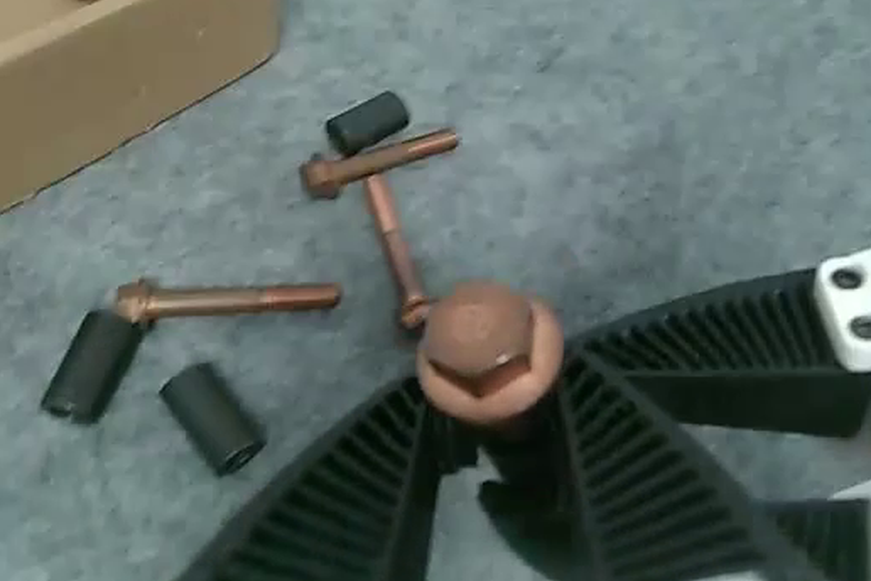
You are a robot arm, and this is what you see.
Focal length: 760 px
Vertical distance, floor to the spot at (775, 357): 16.4 cm
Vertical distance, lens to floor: 27.4 cm
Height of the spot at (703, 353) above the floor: 15.5 cm
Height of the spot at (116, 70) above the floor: 4.3 cm
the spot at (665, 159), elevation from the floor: 0.0 cm
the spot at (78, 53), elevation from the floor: 5.9 cm
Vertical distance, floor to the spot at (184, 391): 1.5 cm
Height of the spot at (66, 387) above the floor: 1.6 cm
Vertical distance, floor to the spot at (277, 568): 18.4 cm
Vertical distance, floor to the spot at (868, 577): 18.0 cm
